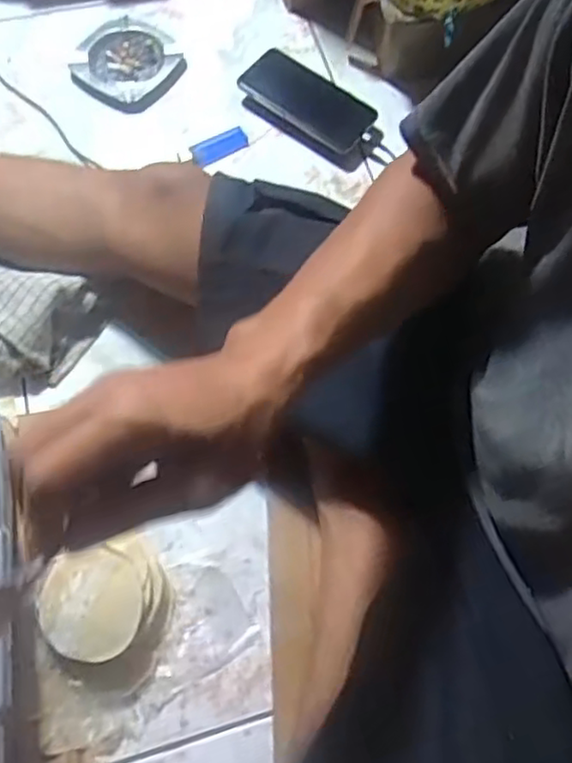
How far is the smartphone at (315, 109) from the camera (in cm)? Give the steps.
Edge pixels: (250, 65), (364, 137)
True size parallel to the image plane ≈ 15.5 cm
Size in pixels = √((364 − 250)² + (137 − 65)²) = 135 px
Focal length ≈ 690 px
Depth = focal length × true size / size in pixels = 690 × 15.5 / 135 = 79.2 cm
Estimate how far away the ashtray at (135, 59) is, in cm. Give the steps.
Edge pixels: (159, 30), (98, 101)
True size parallel to the image plane ≈ 11.2 cm
Size in pixels = √((159 − 98)² + (101 − 30)²) = 94 px
Depth = focal length × true size / size in pixels = 690 × 11.2 / 94 = 82.2 cm
